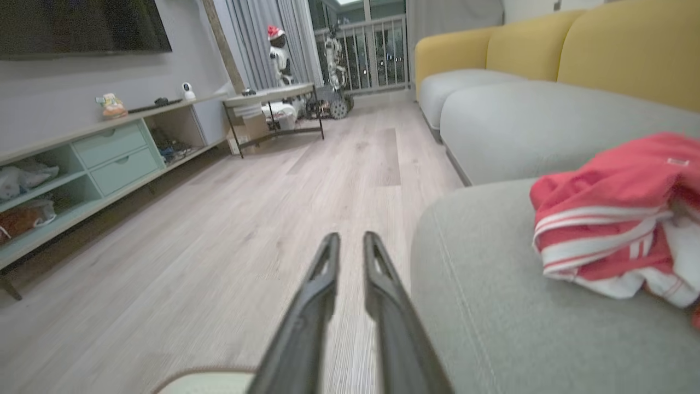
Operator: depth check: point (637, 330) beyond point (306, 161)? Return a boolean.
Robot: False
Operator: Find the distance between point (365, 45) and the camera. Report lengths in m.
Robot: 3.53 m.
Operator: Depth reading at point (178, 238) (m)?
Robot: 1.24 m.
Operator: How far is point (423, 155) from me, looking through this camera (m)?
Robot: 1.67 m.
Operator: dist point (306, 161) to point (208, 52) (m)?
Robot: 1.74 m.
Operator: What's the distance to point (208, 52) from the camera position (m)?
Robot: 2.65 m.
